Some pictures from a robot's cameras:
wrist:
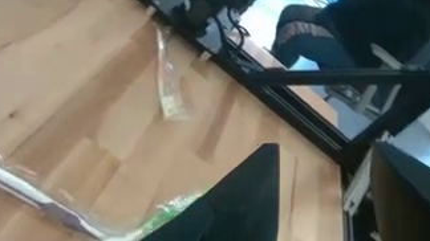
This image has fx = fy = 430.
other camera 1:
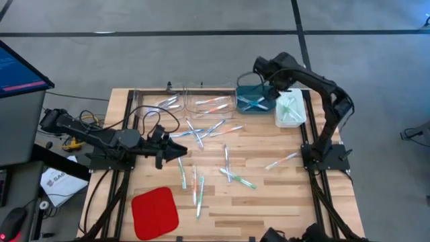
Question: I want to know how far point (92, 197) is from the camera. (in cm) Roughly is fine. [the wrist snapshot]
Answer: 41

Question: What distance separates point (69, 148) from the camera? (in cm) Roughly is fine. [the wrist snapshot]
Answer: 43

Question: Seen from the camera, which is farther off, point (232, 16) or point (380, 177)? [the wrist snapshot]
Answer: point (232, 16)

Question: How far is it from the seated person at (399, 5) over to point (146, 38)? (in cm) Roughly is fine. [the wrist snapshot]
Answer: 177

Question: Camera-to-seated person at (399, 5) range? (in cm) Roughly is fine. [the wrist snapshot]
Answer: 201

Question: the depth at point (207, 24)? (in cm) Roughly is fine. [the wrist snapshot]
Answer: 68

